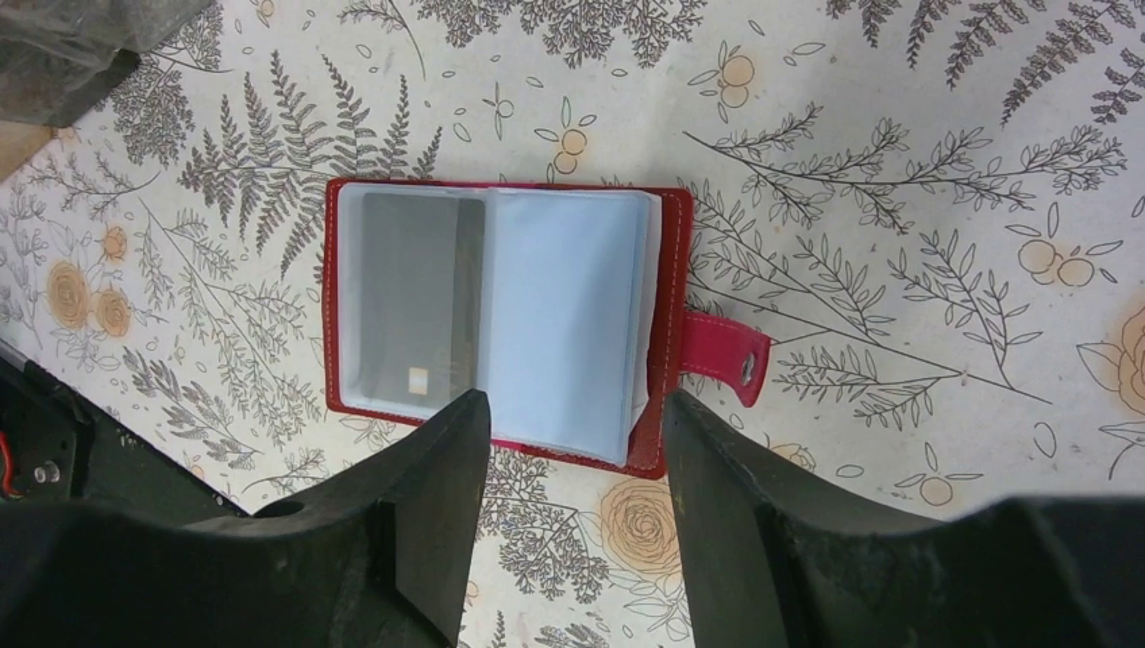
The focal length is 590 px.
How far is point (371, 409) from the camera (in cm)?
25.0
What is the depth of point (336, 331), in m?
0.255
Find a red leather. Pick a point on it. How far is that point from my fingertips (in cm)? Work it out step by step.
Where the fingertips would meet: pixel (574, 402), depth ≈ 14.9 cm
Red leather: pixel (721, 343), depth ≈ 19.4 cm
Ahead = object depth − fingertip depth = 19.4 − 14.9 = 4.5 cm
Right of the fingertips ≈ 4.8 cm
Down from the fingertips ≈ -1.4 cm
Distance = √(ahead² + right² + down²) = √(4.5² + 4.8² + (-1.4)²) = 6.7 cm
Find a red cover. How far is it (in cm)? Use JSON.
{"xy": [646, 466], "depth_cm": 21.5}
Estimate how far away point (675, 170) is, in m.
0.202
